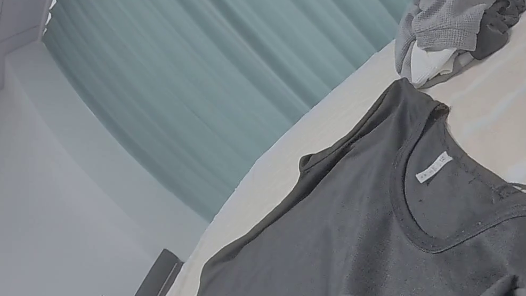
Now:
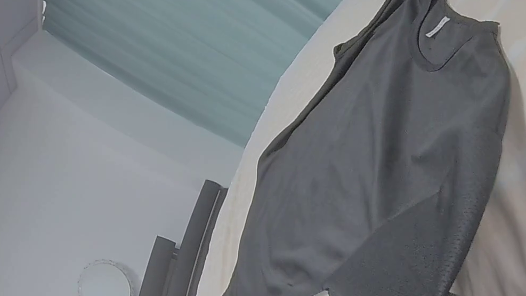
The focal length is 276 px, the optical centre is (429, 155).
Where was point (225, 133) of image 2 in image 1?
[193, 203]
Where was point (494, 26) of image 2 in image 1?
out of view
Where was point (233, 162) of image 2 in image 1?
[193, 239]
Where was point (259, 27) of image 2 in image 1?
[245, 104]
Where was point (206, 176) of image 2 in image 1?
[165, 245]
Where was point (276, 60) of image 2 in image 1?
[257, 140]
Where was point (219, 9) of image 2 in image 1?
[209, 77]
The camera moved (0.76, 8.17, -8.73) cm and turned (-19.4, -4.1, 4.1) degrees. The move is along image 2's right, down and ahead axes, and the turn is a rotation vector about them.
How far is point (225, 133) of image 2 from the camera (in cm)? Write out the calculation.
Same point in image 1: (193, 203)
Lens distortion: too large to triangulate
Depth by eye ≈ 227.9 cm
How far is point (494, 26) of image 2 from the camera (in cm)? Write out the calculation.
Same point in image 1: out of view, so can't triangulate
Depth by eye ≈ 22.0 cm
